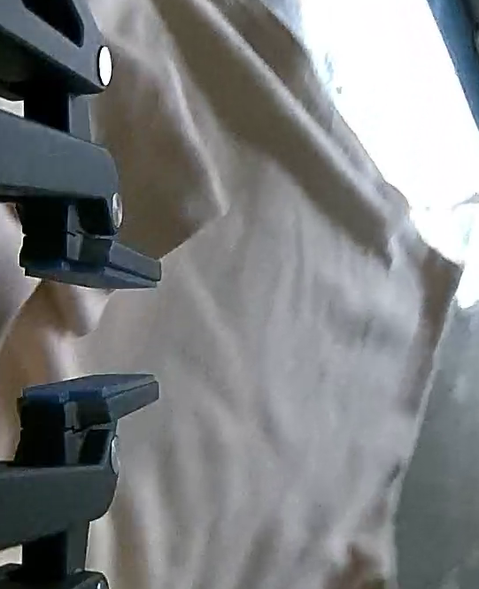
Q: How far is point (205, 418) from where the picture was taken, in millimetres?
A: About 242 mm
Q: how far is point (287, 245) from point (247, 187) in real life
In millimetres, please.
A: About 33 mm
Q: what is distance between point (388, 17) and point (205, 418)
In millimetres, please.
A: About 277 mm
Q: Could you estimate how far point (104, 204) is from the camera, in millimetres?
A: About 105 mm
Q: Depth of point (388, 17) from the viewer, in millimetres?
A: About 376 mm
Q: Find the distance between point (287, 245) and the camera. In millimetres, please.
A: About 287 mm
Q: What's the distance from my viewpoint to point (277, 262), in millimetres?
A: About 282 mm
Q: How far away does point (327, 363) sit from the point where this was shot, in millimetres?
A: About 304 mm
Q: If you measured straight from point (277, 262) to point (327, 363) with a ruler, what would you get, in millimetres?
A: About 57 mm
